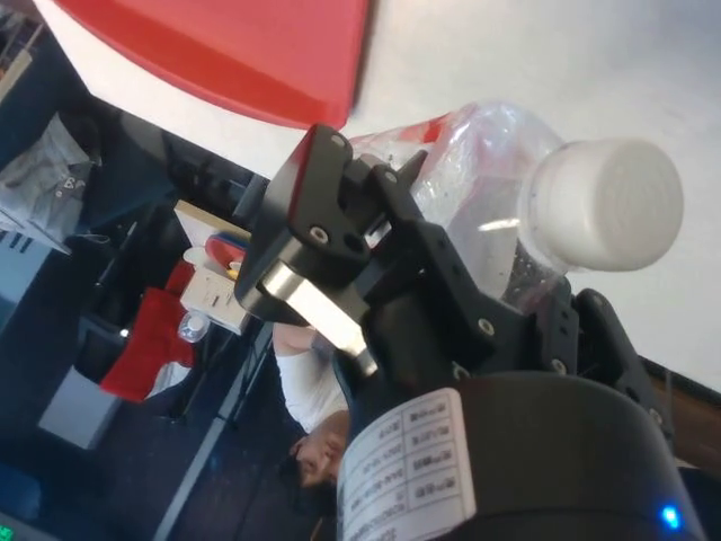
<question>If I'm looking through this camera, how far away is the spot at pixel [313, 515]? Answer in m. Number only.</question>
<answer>1.62</answer>
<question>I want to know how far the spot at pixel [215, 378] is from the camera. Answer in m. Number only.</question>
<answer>4.63</answer>
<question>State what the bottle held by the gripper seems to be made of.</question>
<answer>The bottle seems to be made of clear plastic.</answer>
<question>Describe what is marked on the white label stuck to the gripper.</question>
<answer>Rows of printed dark text</answer>
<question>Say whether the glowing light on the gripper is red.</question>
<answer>No, it's blue.</answer>
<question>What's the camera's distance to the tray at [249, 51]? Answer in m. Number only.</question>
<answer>0.49</answer>
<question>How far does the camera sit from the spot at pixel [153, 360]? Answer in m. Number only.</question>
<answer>2.51</answer>
